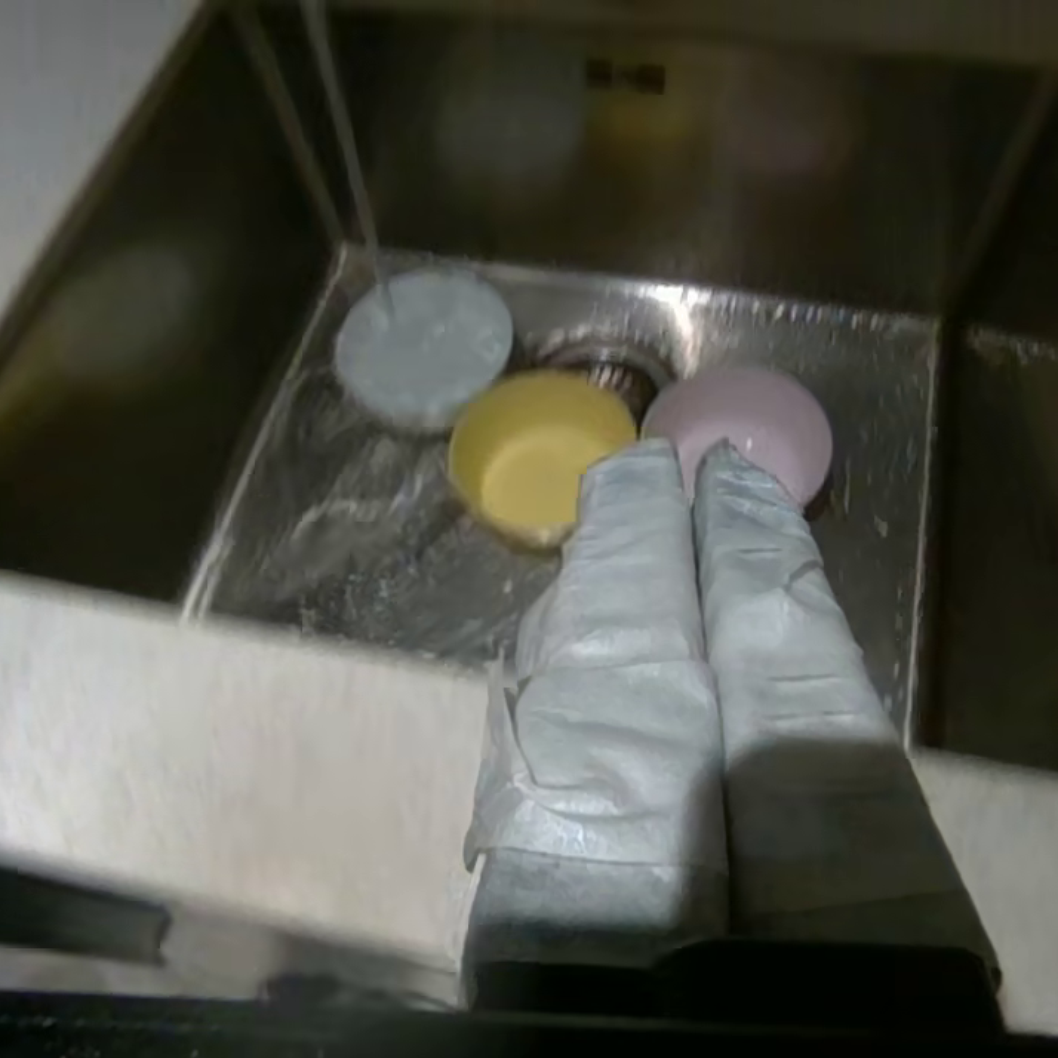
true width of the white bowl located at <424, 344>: 0.116 metres
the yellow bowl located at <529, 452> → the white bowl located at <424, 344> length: 0.100 metres
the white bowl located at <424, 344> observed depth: 0.611 metres
